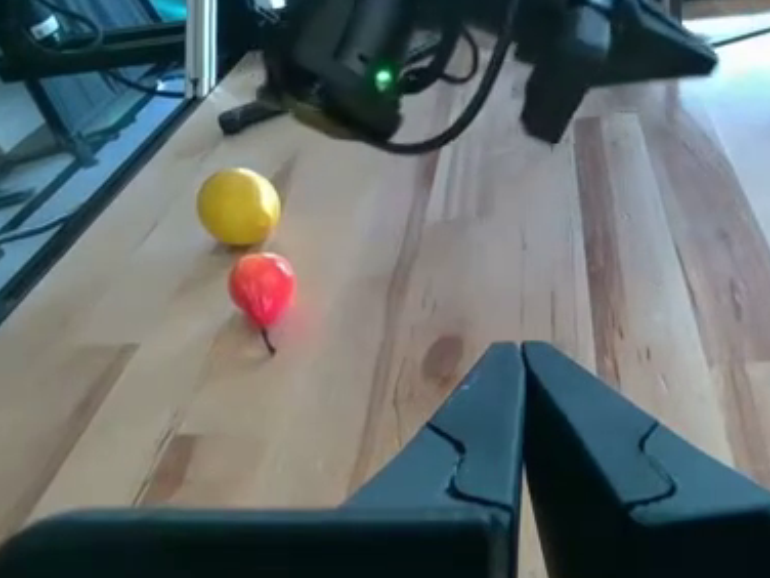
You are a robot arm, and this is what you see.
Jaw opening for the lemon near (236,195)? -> Approximately 1.8 in
